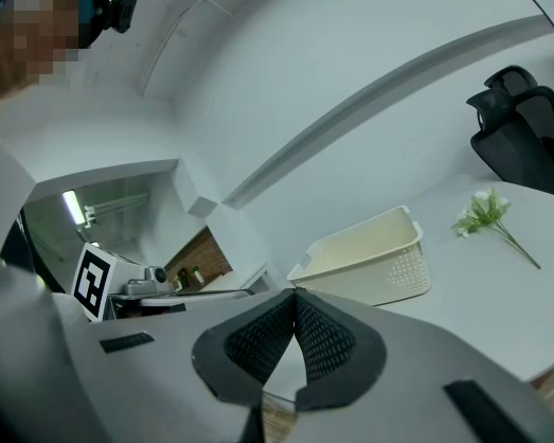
For the surface at [369, 247] versus the surface at [383, 73], closer to the camera is the surface at [369, 247].
Looking at the surface at [186, 128] and the surface at [185, 246], what sits nearer the lens is the surface at [186, 128].
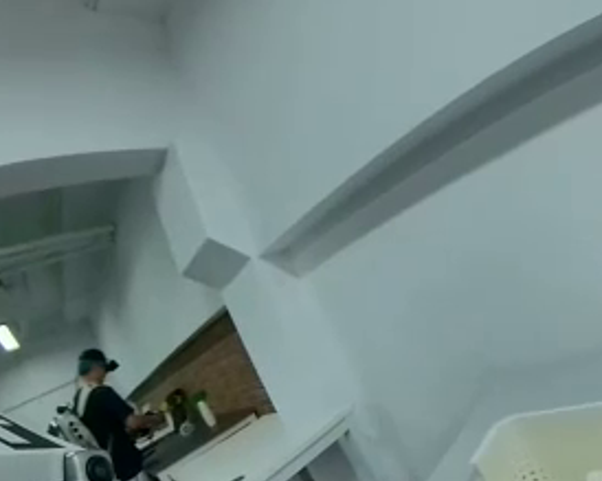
For the surface at [315, 242] versus the surface at [244, 392], closer to the camera is the surface at [315, 242].
Looking at the surface at [170, 453] and the surface at [93, 258], what sits nearer the lens is the surface at [170, 453].
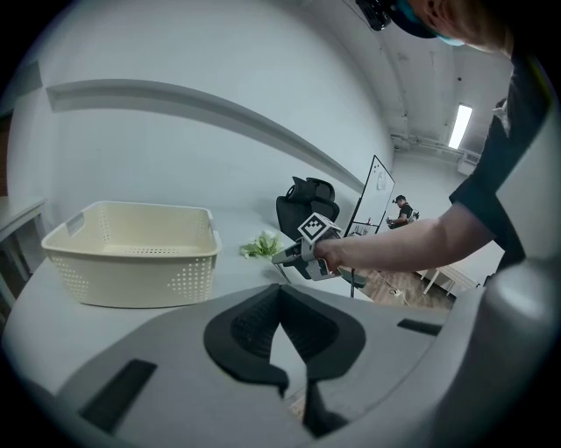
For the surface at [356, 192] versus the surface at [352, 127], closer to the camera is the surface at [352, 127].
Looking at the surface at [169, 186] and the surface at [321, 235], what sits nearer the lens is the surface at [321, 235].
